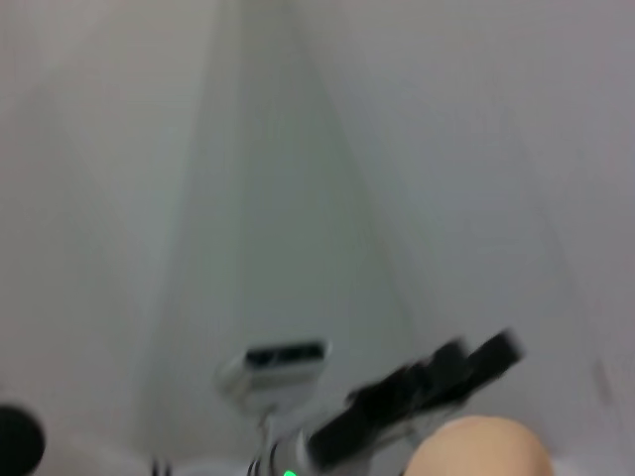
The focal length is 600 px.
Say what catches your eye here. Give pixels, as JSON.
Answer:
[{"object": "pastry", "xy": [483, 447]}]

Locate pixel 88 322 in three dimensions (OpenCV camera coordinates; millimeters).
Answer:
(-219, 78, 563)

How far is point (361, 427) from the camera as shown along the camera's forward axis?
36.0 cm

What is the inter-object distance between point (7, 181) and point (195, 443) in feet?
0.977

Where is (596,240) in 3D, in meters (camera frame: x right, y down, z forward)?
(0.243, 0.001, 0.540)

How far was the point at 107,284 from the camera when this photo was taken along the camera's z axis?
565 mm

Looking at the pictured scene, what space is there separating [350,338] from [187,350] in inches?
6.39

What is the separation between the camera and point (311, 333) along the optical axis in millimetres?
601

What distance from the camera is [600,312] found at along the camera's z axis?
556mm

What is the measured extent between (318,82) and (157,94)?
0.154 meters

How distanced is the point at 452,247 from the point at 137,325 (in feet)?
1.031

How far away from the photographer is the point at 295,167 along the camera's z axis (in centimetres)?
59.1

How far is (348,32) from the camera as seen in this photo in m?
0.582

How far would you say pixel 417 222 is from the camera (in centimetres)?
60.3

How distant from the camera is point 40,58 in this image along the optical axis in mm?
544
